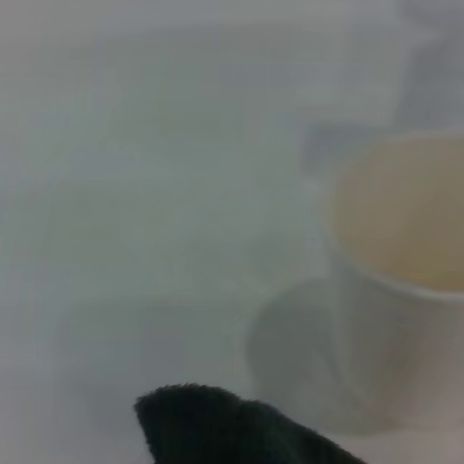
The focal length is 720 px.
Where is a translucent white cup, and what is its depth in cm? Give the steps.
Pixel: (423, 210)
Edges: (423, 133), (423, 425)
Apparent size = 425 - 133 = 292 px
True size ~ 10.1 cm
Distance = focal length * true size / apparent size = 720 * 10.1 / 292 = 24.9 cm
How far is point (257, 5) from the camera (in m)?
0.481
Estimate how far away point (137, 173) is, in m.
0.371
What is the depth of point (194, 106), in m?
0.408
